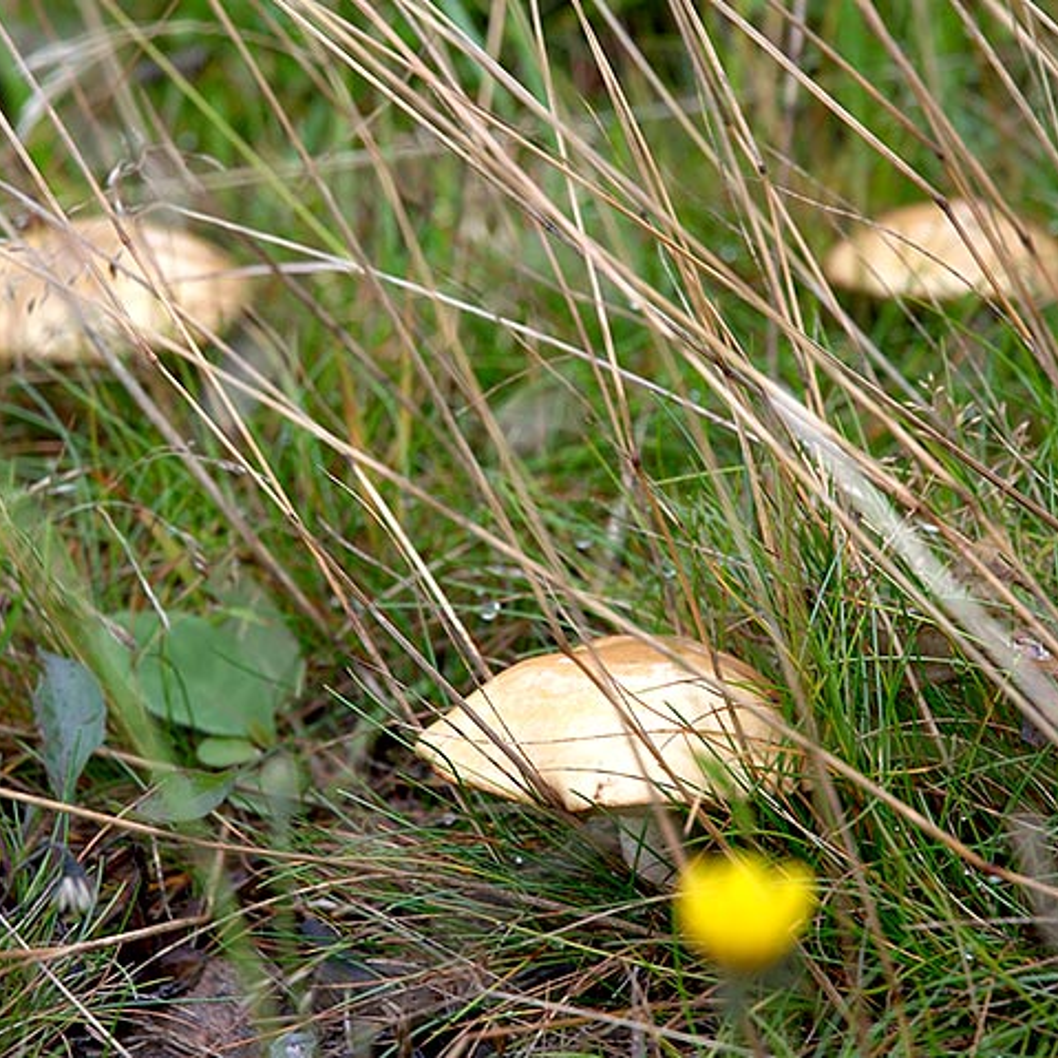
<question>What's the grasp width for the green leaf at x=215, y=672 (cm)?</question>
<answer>roughly 4.0 centimeters</answer>
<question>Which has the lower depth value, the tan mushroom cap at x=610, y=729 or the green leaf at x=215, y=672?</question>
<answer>the tan mushroom cap</answer>
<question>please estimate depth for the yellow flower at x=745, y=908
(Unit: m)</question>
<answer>roughly 0.435 meters</answer>
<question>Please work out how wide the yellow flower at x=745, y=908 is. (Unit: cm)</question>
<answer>roughly 2.4 centimeters</answer>
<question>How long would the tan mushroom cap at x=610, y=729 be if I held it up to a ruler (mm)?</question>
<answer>roughly 73 millimeters</answer>
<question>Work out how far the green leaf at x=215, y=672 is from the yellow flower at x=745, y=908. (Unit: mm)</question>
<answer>roughly 232 millimeters</answer>
